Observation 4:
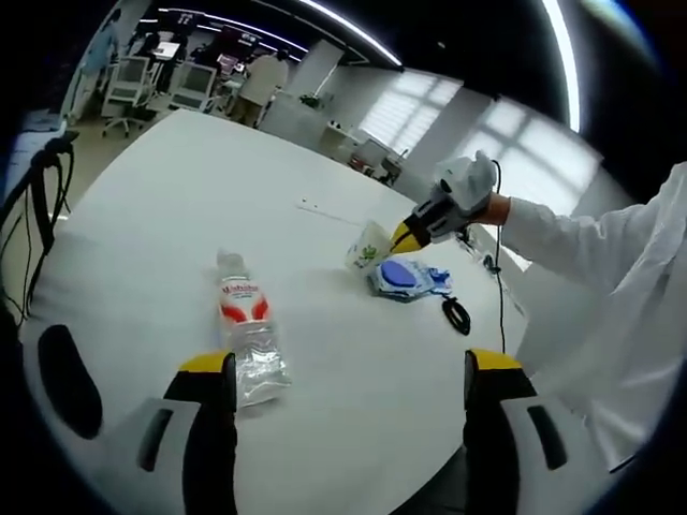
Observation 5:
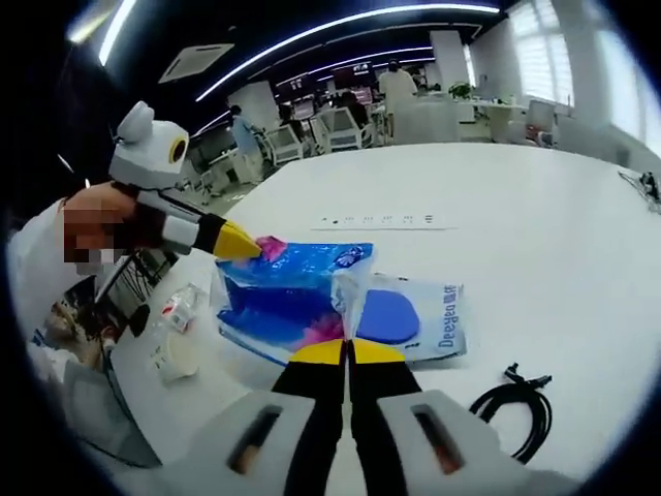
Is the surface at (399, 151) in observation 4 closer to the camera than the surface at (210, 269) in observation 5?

No

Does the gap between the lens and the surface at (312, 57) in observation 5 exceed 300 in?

No

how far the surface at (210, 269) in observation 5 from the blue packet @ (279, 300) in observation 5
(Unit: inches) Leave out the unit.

16.7

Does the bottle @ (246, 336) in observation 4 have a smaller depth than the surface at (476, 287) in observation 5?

Yes

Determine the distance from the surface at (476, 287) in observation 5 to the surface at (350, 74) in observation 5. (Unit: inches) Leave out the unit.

131.9

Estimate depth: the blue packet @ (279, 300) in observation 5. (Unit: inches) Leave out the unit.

5.9

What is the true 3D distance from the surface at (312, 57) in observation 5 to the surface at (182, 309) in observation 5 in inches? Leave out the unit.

237.6

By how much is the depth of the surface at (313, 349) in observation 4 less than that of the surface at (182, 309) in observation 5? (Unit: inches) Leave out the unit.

2.2

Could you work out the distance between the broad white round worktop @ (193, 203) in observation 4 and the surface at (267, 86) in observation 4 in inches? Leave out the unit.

97.9

